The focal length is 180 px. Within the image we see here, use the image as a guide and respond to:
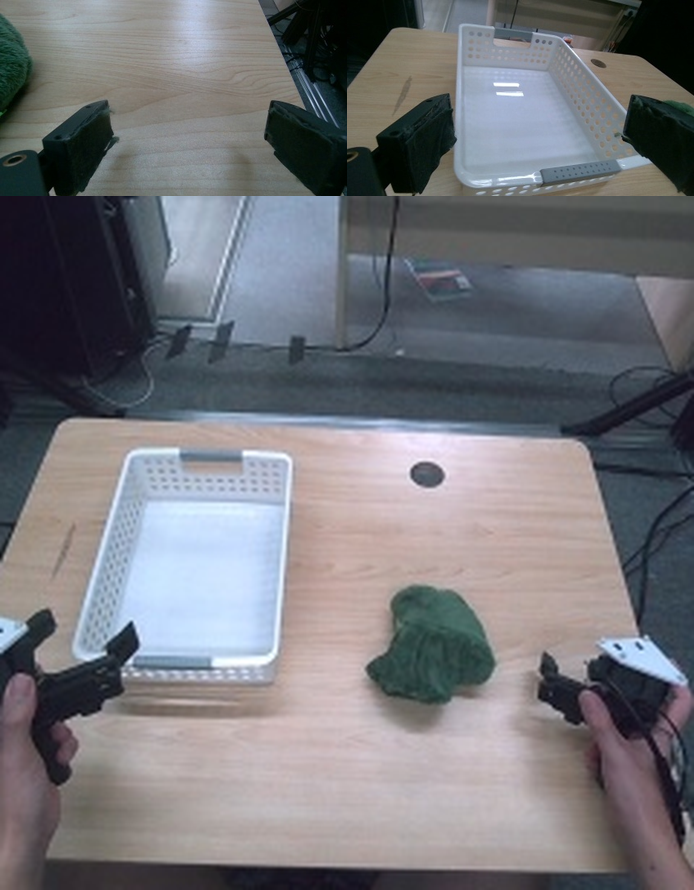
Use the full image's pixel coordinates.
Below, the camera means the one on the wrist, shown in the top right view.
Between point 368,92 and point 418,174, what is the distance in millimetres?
281

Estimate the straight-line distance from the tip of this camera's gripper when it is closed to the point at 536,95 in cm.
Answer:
23.5

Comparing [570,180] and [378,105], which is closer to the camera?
[570,180]

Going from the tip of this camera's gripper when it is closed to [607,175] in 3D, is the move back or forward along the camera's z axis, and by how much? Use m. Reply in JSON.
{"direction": "forward", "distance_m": 0.062}

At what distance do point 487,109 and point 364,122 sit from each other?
16.1cm

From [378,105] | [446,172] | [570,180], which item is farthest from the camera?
[378,105]

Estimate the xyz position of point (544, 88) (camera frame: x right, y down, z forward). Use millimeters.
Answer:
(48, -20, 370)

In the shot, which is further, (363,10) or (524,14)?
(524,14)

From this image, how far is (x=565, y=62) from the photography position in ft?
1.178

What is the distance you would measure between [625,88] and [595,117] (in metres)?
0.242

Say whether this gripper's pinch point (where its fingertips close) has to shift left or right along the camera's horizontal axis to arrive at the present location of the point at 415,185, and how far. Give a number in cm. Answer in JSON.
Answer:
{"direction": "left", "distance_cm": 4.7}

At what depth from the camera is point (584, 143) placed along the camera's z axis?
281 millimetres

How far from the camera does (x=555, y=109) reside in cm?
32.9

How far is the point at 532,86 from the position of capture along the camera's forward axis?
36.7 cm

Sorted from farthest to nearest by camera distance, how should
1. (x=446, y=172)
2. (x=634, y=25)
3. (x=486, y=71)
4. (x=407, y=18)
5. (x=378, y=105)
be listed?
(x=634, y=25)
(x=407, y=18)
(x=486, y=71)
(x=378, y=105)
(x=446, y=172)

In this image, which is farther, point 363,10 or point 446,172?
point 363,10

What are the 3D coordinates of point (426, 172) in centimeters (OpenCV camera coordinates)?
(-3.6, 2.9, 6.8)

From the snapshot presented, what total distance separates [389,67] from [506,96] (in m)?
0.216

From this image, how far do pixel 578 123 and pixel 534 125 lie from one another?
8.1 centimetres

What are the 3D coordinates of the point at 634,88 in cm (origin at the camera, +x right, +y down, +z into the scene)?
(30.1, -2.5, 46.6)

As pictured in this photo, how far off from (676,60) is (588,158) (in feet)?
4.023

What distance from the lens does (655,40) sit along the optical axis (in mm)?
1233

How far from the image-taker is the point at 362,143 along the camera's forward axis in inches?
8.16

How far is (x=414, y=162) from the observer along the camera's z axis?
0.062 m

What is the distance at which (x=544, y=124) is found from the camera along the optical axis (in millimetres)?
294

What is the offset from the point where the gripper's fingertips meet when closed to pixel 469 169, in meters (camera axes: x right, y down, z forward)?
(-0.071, 0.078, 0.099)

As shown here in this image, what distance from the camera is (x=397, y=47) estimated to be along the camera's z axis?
1.197 ft
